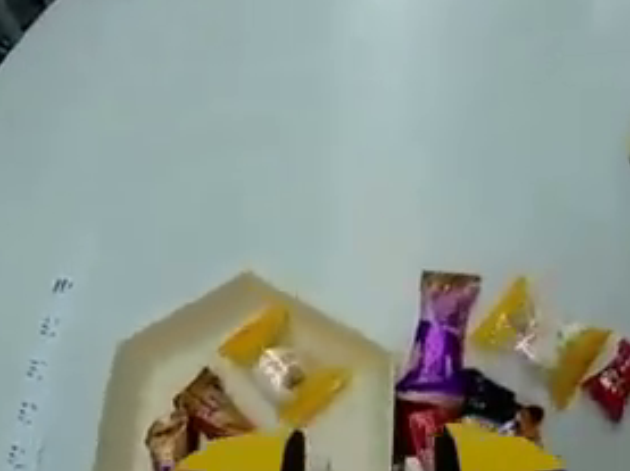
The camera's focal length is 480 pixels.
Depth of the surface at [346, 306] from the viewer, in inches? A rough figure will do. 12 inches
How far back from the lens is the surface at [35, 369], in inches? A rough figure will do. 14 inches
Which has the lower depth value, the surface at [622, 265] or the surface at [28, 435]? the surface at [622, 265]
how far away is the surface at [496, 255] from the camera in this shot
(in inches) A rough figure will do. 12 inches
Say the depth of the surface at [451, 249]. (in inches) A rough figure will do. 12 inches
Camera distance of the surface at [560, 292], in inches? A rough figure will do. 11 inches
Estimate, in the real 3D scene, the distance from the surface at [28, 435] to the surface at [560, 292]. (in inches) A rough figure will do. 17 inches
